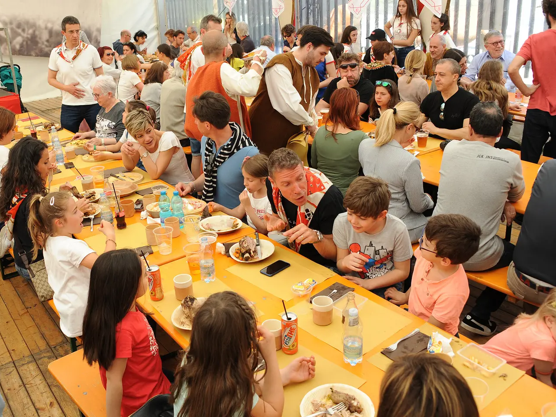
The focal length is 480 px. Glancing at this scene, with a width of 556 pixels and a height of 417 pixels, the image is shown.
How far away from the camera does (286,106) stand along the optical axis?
4648 mm

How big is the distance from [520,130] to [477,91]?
2381 mm

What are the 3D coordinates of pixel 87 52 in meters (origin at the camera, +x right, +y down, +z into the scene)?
(-2.59, -2.13, 6.53)

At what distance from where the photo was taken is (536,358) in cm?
209

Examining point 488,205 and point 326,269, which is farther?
point 488,205

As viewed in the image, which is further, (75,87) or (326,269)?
(75,87)

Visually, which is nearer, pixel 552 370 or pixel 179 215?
pixel 552 370

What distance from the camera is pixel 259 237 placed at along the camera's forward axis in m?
3.02

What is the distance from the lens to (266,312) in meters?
2.36

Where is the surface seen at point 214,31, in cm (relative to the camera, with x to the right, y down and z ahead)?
(-64, -179, 490)

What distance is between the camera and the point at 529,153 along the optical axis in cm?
527

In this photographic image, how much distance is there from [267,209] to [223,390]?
197cm

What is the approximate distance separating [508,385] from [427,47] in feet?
27.5

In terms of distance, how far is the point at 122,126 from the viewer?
17.9ft

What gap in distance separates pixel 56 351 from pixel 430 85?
5.68 meters

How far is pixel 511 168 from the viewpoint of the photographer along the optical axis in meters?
3.19

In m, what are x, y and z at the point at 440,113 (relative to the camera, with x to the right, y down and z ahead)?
(1.67, -0.98, 5.04)

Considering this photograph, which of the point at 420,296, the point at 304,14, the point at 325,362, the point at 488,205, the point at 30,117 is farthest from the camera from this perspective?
the point at 304,14

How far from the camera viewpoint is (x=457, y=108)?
4.86 metres

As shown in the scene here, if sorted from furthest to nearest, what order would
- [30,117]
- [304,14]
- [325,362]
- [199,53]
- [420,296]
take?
[304,14], [30,117], [199,53], [420,296], [325,362]

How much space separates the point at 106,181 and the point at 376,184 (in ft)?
8.64

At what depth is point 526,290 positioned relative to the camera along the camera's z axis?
116 inches

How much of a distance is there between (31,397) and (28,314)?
44.0 inches
